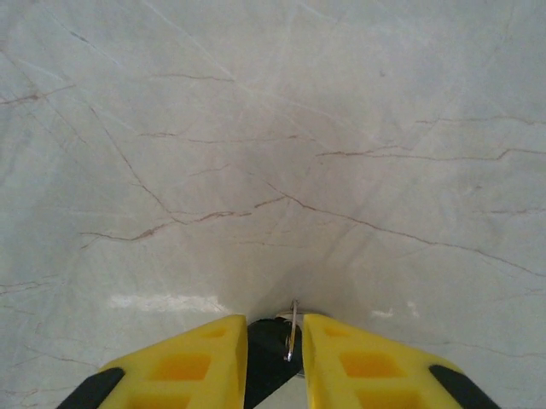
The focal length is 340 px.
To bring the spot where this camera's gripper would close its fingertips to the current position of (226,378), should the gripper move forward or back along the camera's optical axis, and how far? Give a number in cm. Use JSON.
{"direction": "back", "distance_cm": 3.2}

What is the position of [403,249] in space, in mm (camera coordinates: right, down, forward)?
(40, 13, 98)

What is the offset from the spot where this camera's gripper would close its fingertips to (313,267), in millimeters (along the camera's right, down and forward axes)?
(12, -16, 10)

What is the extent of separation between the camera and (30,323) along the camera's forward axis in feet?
0.390

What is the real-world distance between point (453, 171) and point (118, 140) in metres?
0.098

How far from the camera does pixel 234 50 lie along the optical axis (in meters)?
0.092

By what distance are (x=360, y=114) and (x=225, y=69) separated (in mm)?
40

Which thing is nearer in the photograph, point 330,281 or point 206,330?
point 206,330

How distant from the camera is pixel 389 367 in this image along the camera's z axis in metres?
0.067

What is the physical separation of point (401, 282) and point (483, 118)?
0.051 m

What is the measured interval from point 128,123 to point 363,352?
0.088m

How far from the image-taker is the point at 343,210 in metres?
0.098

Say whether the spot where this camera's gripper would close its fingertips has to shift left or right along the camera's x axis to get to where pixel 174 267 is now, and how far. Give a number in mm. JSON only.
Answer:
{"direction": "left", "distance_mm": 32}

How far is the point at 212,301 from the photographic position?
4.29 inches

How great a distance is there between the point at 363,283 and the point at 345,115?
1.98 inches

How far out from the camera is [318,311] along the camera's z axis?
106mm

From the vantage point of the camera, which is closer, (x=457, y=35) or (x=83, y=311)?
(x=457, y=35)

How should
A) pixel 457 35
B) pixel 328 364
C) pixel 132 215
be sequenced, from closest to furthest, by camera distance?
pixel 328 364
pixel 457 35
pixel 132 215

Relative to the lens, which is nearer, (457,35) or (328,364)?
(328,364)

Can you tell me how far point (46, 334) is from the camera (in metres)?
0.119

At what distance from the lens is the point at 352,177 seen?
3.77 inches

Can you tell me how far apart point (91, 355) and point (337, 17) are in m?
0.135

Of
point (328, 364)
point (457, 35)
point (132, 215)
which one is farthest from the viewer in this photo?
point (132, 215)

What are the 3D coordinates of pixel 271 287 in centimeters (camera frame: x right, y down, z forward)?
(0.1, 2.6, 10.6)

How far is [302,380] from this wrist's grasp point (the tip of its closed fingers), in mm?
31

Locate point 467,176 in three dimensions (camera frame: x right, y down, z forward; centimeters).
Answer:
(5.5, -0.8, 9.2)

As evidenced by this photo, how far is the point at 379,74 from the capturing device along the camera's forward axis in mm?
89
